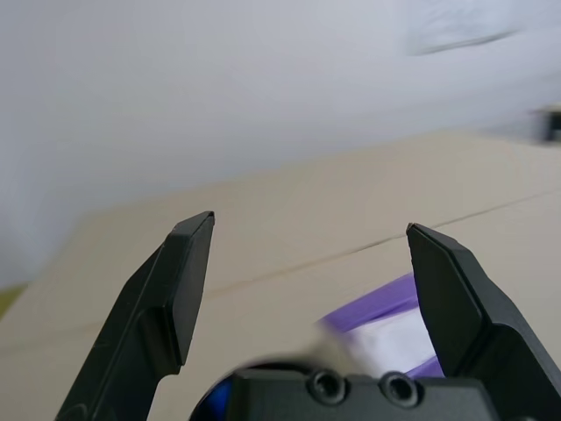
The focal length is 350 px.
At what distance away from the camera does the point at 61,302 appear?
51.6cm

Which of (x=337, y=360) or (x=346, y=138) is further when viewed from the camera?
(x=346, y=138)

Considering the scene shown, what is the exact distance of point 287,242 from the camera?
544mm

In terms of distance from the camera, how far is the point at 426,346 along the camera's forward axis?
238 millimetres

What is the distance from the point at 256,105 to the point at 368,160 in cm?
30.9

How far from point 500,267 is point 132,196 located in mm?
815

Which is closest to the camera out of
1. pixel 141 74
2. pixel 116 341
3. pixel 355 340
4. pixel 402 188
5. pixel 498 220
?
pixel 116 341

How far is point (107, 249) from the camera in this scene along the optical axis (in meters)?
0.661

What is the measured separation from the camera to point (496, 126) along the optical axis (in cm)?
103.3

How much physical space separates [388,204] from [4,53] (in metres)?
0.849

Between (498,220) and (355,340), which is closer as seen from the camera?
(355,340)

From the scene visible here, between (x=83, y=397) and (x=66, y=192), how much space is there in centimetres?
94.8

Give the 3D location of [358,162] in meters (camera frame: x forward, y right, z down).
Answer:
(0.822, 0.187, -0.118)

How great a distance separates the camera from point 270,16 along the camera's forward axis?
0.787 meters

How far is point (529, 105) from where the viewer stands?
103.3 centimetres

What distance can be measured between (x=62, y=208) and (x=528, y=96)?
4.428ft

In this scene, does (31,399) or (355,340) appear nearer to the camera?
(355,340)

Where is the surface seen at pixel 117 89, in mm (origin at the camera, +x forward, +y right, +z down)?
(795, -376, -286)

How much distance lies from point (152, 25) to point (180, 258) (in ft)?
2.676

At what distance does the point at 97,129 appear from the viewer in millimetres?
819

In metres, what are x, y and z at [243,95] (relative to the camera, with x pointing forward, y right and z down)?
(0.848, -0.090, -0.289)

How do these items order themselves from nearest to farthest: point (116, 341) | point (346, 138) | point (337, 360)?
point (116, 341) → point (337, 360) → point (346, 138)

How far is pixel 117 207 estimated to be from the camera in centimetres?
88.2
